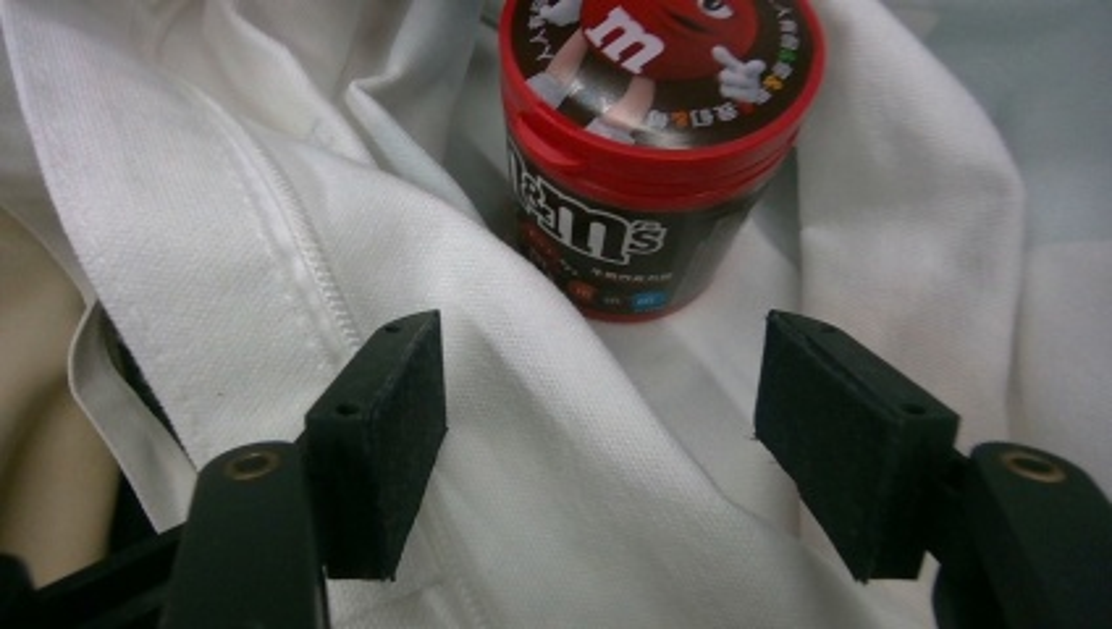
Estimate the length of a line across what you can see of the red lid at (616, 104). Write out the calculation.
True size: about 5.7 cm
Edge pixels: (504, 104), (809, 104)
Apparent size = 809 - 504 = 305 px
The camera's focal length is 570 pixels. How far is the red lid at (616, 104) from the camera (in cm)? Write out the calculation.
Depth = focal length * true size / apparent size = 570 * 5.7 / 305 = 10.7 cm
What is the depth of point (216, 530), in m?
0.053
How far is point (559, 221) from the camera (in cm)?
12.8
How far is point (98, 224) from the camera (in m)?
0.103
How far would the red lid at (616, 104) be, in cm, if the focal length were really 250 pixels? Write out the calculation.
Depth = focal length * true size / apparent size = 250 * 5.7 / 305 = 4.7 cm
